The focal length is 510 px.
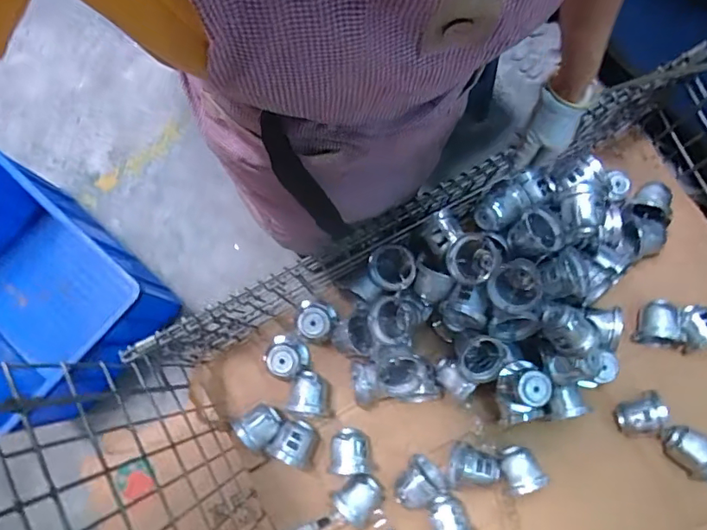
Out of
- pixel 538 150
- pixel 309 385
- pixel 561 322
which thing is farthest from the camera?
pixel 309 385

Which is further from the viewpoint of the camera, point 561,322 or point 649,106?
point 649,106

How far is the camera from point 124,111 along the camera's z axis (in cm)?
140.6

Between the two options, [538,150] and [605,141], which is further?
[605,141]

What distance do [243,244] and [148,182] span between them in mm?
310

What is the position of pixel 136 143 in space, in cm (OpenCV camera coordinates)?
(-59.2, -33.3, 138.9)

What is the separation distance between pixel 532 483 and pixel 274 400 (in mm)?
514

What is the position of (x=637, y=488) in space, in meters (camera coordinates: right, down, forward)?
(0.568, 0.448, 1.011)

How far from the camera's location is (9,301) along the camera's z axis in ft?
4.23

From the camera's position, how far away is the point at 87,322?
128.0 cm

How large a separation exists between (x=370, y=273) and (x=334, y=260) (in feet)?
0.36

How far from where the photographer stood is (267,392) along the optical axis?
1037mm

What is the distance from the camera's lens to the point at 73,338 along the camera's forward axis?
1271 mm

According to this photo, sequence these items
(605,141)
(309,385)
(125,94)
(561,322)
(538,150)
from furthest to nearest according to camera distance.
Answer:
(125,94)
(605,141)
(309,385)
(561,322)
(538,150)

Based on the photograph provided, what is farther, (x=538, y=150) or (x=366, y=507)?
(x=366, y=507)

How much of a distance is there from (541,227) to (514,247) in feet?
0.21

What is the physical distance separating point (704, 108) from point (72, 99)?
4.939 feet

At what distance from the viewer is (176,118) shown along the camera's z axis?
1382 millimetres

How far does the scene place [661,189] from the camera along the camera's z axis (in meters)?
1.01

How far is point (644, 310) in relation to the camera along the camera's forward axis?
1.01 m

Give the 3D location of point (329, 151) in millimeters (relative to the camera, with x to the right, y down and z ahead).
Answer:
(-23, -112, 501)

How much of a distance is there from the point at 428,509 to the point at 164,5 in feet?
3.14

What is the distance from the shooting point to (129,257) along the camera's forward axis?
1.32 metres
